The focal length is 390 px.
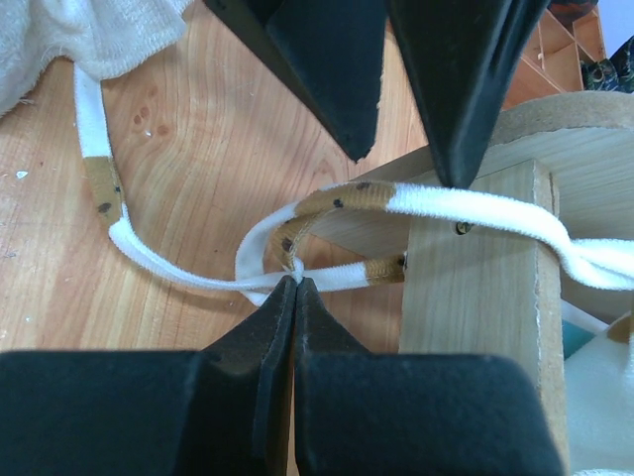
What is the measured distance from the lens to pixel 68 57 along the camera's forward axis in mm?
157

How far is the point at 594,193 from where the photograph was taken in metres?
0.12

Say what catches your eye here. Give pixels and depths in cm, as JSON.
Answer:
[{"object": "wooden bed leg", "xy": [471, 278], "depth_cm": 11.8}]

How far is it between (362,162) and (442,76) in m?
0.17

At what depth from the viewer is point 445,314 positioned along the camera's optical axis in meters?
0.12

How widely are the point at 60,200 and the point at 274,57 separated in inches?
3.95

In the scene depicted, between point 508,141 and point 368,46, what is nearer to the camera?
point 508,141

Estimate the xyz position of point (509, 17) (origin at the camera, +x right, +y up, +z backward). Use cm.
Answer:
(4.4, 4.9, -8.6)

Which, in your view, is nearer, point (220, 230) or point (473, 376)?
point (473, 376)

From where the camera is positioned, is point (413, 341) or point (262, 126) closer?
point (413, 341)

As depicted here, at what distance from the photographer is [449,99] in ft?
0.28

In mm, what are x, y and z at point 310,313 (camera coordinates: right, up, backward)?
(-1, -21, -103)

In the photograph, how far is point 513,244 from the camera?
0.11 m

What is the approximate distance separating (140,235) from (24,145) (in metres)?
0.05

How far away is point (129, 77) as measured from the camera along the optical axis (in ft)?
0.56

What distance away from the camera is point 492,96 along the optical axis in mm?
95

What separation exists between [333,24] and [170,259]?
0.11m

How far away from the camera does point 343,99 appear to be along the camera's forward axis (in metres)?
0.13
